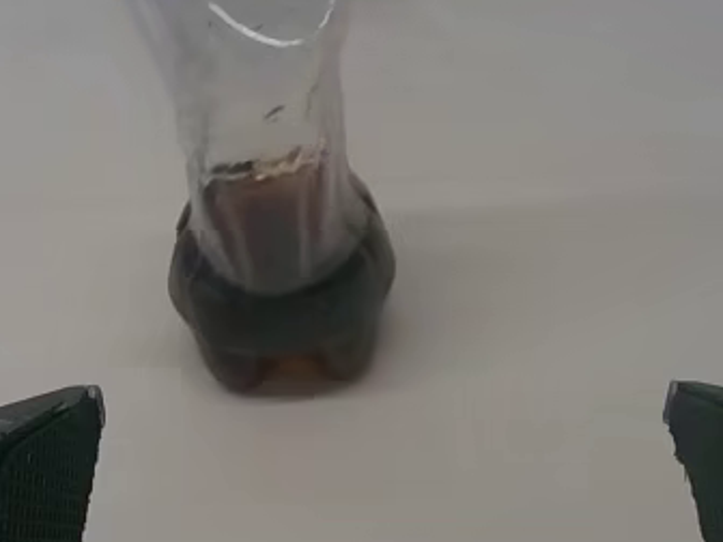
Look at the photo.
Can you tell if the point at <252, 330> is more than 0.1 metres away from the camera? yes
